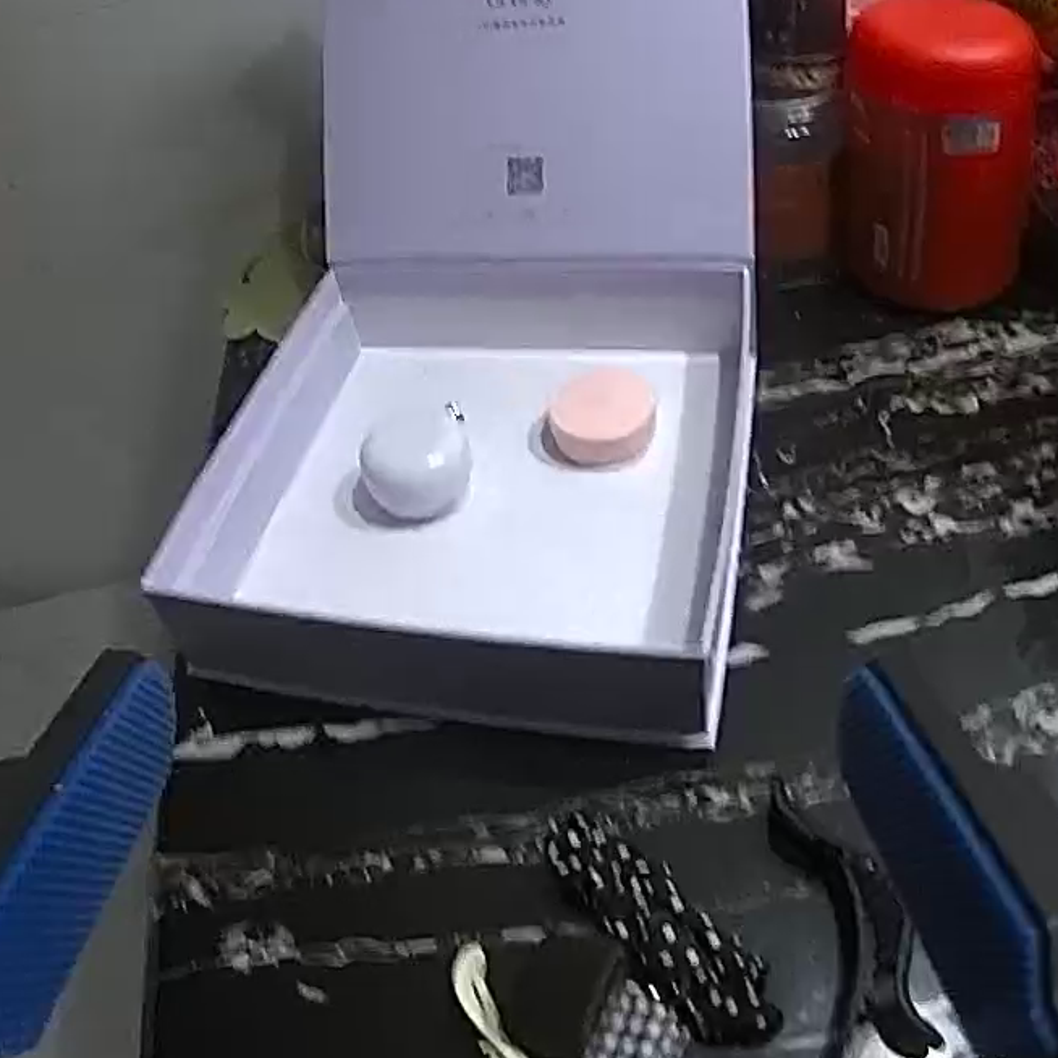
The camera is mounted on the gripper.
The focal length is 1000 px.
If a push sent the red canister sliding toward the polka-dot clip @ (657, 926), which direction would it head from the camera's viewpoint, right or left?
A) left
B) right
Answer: A) left
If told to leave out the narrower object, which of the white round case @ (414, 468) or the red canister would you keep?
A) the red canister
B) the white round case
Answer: A) the red canister
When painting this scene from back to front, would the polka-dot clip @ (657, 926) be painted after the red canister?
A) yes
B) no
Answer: A) yes
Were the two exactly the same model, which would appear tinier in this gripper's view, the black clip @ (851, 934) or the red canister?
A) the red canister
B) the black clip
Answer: A) the red canister
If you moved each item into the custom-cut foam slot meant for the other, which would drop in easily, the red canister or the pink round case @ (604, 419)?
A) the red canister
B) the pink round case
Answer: B) the pink round case
